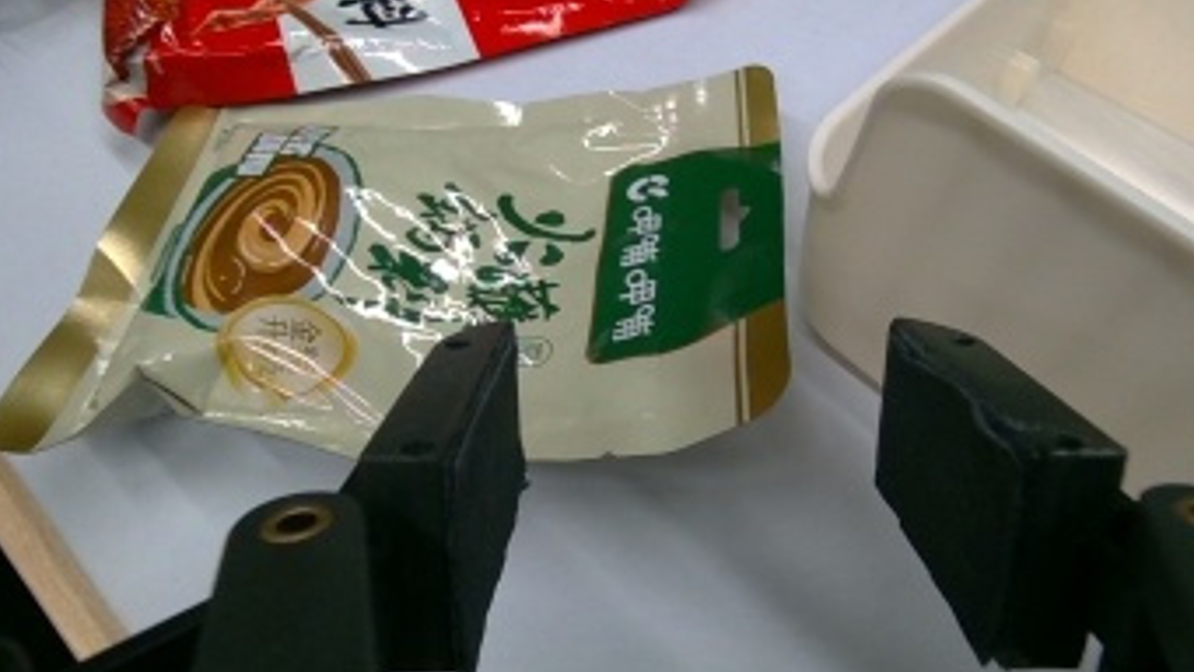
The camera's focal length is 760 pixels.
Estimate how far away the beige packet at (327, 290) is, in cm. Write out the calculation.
Actual span ~ 17.4 cm
Edges: (68, 312), (784, 254)
Span in pixels = sqrt((784 - 68)**2 + (312 - 254)**2) = 718 px
Distance from the camera = focal length * actual span / span in pixels = 760 * 17.4 / 718 = 18.4 cm
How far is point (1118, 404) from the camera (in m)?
0.124
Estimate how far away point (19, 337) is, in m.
0.200
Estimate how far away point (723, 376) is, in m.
0.153
